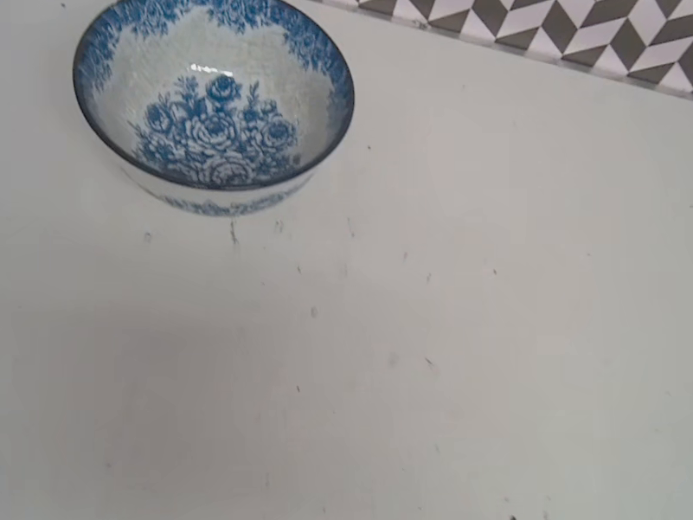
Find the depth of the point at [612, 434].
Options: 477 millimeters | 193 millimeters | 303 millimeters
303 millimeters
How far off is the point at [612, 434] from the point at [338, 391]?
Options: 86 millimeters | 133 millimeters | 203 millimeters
133 millimeters
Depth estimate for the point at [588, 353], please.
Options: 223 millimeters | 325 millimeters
325 millimeters
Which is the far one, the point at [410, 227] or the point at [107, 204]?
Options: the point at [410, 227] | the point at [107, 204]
the point at [410, 227]
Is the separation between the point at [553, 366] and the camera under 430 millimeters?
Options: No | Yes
Yes
